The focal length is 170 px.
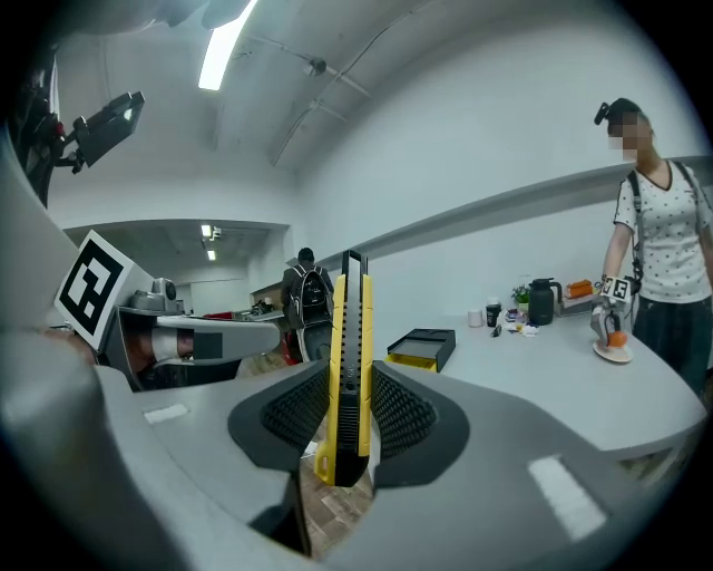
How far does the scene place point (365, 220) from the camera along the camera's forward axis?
1.50 metres

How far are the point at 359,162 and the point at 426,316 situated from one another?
5.126 ft

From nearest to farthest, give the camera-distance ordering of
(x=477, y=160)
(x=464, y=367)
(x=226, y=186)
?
1. (x=464, y=367)
2. (x=477, y=160)
3. (x=226, y=186)

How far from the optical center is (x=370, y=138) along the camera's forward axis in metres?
1.31

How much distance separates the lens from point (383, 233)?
1369mm

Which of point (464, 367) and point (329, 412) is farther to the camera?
point (464, 367)

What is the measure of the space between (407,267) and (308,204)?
175.0 centimetres

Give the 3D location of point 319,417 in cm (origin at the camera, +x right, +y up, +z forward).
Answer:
(-2.4, -8.9, 9.2)

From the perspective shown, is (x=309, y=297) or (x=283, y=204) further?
(x=283, y=204)

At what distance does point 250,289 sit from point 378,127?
632.2 centimetres

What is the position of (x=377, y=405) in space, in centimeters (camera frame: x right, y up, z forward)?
(1.4, -7.9, 9.3)

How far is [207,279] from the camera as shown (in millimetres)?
4713

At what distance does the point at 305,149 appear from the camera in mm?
2050

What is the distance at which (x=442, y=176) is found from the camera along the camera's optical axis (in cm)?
93.6

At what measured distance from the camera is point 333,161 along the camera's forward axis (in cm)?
174.5

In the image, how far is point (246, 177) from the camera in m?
1.97

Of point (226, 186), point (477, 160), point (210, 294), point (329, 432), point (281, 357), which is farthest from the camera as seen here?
point (210, 294)

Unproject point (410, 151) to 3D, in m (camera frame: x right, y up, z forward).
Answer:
(0.418, 0.996, 1.062)

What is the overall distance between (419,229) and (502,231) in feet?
1.96

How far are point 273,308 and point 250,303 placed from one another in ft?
7.68

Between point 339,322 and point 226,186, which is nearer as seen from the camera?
point 339,322

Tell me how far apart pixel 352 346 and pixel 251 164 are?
3.07 m

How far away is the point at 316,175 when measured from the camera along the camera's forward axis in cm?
203.4
